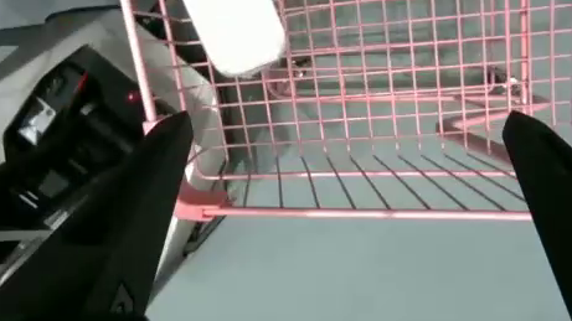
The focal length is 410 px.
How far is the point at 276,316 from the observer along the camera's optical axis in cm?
109.9

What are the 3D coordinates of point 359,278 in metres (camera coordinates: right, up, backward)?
(0.189, -0.300, -1.040)

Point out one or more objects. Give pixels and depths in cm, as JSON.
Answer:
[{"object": "white pack", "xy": [230, 9], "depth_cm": 31.1}]

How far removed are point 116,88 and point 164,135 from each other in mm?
831

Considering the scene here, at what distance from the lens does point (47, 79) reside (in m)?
0.90

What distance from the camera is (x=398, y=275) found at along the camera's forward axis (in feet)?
3.39

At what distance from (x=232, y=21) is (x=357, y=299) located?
91.0 centimetres

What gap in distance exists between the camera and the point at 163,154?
11.2 centimetres

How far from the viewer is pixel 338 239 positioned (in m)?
1.03

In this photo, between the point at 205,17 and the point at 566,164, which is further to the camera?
the point at 205,17

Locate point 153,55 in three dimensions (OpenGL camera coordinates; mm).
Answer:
(-263, 211, -821)

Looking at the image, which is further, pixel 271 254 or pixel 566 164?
pixel 271 254

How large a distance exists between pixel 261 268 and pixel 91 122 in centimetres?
52.7

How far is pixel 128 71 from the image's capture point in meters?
0.84

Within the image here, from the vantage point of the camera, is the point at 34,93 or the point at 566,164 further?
the point at 34,93

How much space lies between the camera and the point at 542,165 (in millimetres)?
104

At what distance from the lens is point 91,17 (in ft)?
2.61

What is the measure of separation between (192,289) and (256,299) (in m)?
0.17
